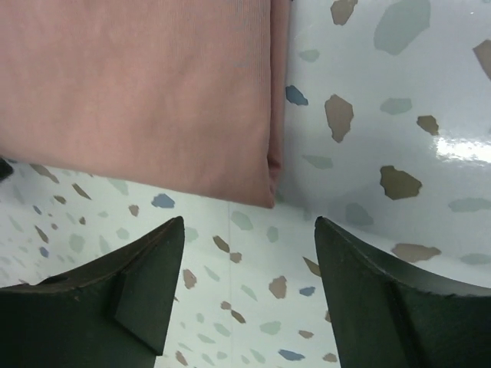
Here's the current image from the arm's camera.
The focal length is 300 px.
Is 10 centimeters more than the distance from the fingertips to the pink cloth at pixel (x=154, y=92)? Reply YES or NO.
YES

